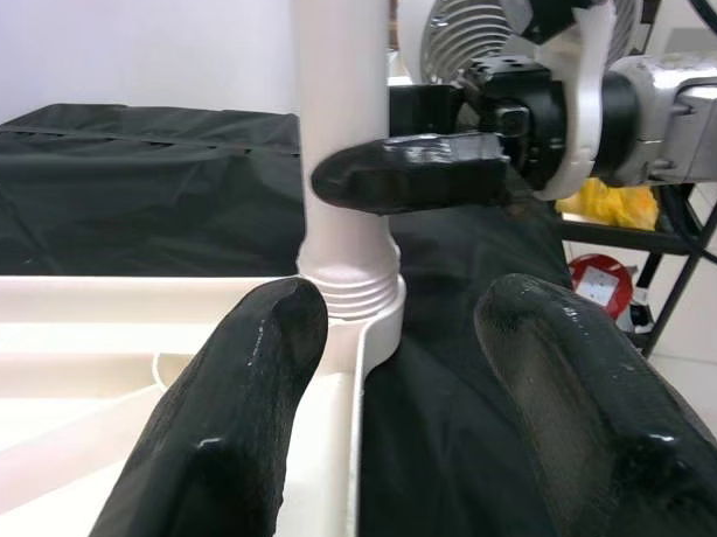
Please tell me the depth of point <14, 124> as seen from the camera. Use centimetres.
52.0 centimetres

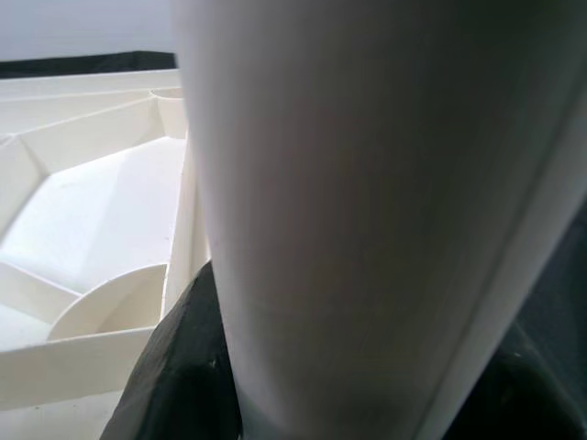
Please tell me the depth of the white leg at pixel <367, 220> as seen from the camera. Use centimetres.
4.8 centimetres

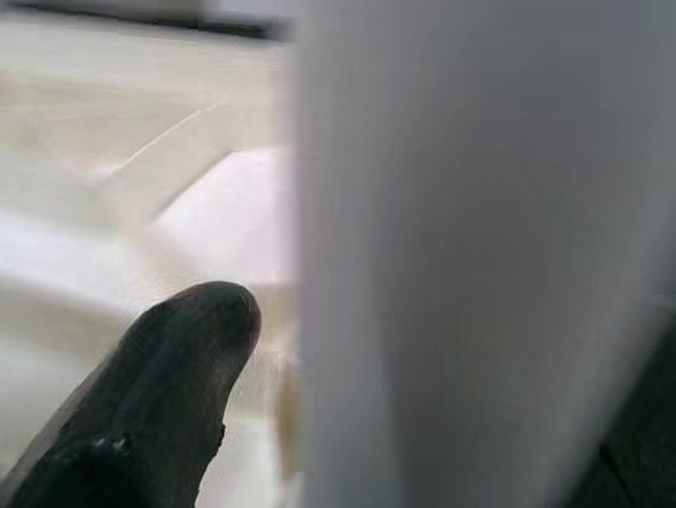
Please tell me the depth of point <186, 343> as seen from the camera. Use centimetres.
7.1 centimetres

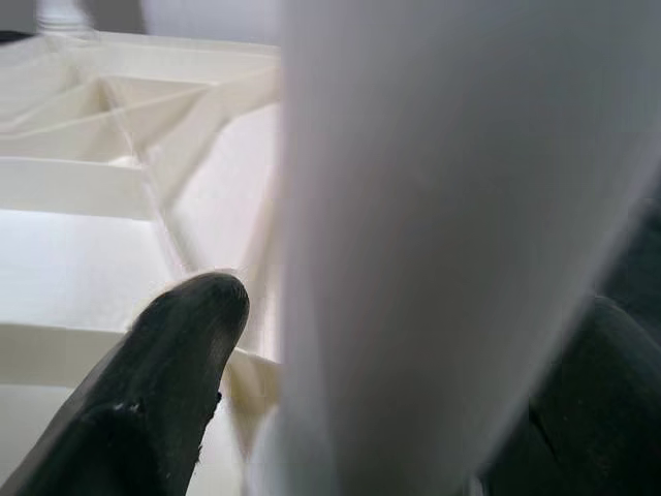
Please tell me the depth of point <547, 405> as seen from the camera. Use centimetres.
6.8 centimetres

